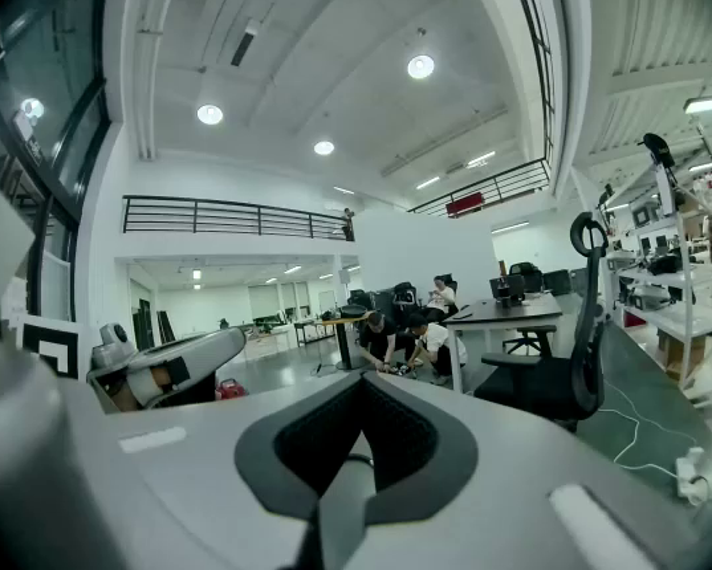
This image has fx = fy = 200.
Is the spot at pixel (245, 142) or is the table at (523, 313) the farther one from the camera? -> spot at pixel (245, 142)
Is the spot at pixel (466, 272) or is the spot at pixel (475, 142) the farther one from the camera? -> spot at pixel (475, 142)
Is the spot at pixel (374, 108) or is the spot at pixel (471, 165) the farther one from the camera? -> spot at pixel (471, 165)
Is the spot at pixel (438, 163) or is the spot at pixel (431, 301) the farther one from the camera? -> spot at pixel (438, 163)
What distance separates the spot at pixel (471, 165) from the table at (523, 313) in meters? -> 8.21
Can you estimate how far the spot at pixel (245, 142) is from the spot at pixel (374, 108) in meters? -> 3.70
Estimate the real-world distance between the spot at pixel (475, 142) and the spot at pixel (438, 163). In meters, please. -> 1.73
